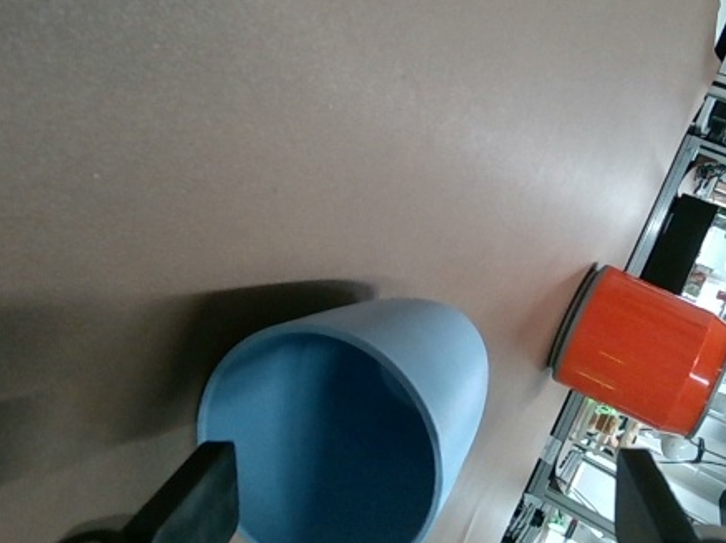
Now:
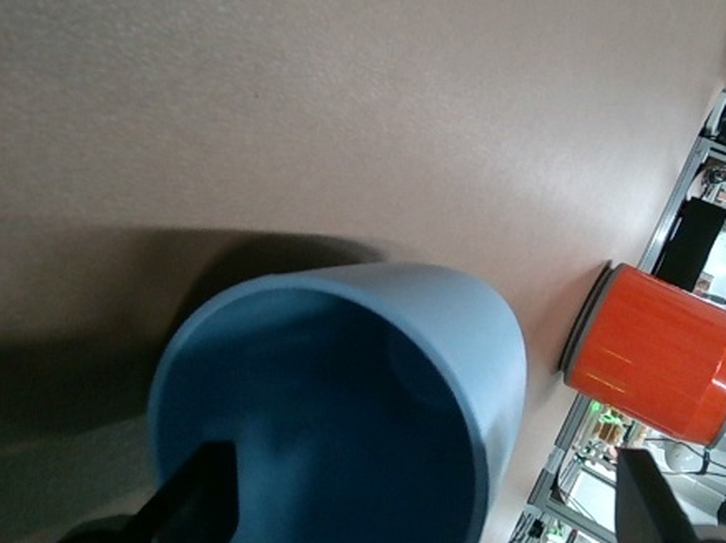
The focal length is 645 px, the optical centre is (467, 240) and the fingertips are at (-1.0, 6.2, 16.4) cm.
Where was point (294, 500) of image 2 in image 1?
[304, 488]
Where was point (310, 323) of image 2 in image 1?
[314, 356]
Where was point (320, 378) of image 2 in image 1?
[323, 391]
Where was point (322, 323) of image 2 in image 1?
[323, 356]
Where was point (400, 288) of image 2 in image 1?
[382, 329]
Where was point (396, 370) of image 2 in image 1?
[385, 382]
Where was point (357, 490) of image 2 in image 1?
[352, 480]
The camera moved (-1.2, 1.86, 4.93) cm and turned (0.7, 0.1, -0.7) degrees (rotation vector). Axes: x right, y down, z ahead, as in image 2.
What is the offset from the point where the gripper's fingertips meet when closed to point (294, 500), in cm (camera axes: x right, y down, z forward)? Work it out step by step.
Same point in image 1: (304, 488)
Lens distortion: small
With the camera's turn undone = (304, 488) rotated by (-0.7, -0.1, 0.7) degrees = (299, 495)
Parallax in x = 299 - 294 = 5 px, too small to triangulate
Depth by eye ≈ 16.5 cm
Right of the camera = (x - centre x) * depth / focal length = (294 - 467) * 16.5 / 645 = -4.4 cm
Down from the camera = (y - centre y) * depth / focal length = (500 - 240) * 16.5 / 645 = 6.7 cm
Offset = (right, down, depth) - fingertips = (-4.4, 6.7, 16.5) - (-1.0, 6.2, 16.4) = (-3.4, 0.5, 0.1) cm
Would the fingertips close on that exact spot? maybe
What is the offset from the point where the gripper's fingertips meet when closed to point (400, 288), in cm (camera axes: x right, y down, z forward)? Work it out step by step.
Same point in image 1: (382, 329)
Lens distortion: small
With the camera's turn undone = (382, 329) rotated by (-0.7, -0.1, 0.7) degrees = (380, 336)
Parallax in y = 336 - 288 = 48 px
Pixels from centre = 336 - 240 = 96 px
Depth = (focal length * move down - pixels from centre * move ahead) / parallax = (645 * 1.86 - 96 * 4.93) / 48 = (1199.7 - 473.28) / 48 = 726.42 / 48 = 15.1 cm
Right of the camera = (x - centre x) * depth / focal length = (400 - 467) * 15.1 / 645 = -1.6 cm
Down from the camera = (y - centre y) * depth / focal length = (288 - 240) * 15.1 / 645 = 1.1 cm
Offset = (right, down, depth) - fingertips = (-1.6, 1.1, 15.1) - (-1.0, 6.2, 16.4) = (-0.6, -5.1, -1.3) cm
Would the fingertips close on that exact spot? no
